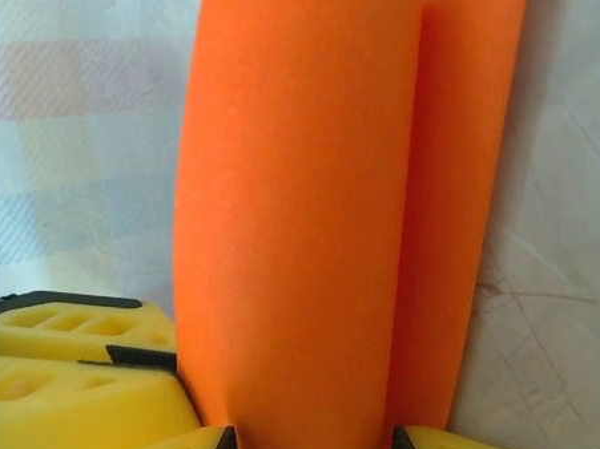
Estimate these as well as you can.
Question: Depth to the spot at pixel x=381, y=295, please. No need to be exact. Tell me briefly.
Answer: I'd estimate 3 in.

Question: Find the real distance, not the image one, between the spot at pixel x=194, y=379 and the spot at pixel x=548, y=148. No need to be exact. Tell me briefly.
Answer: Around 3 in.

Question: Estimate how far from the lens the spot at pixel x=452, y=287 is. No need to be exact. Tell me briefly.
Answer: Depth: 3 in.

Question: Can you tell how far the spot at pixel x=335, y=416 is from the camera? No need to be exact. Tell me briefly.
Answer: 3 in or so.

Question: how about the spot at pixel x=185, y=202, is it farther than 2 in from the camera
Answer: yes

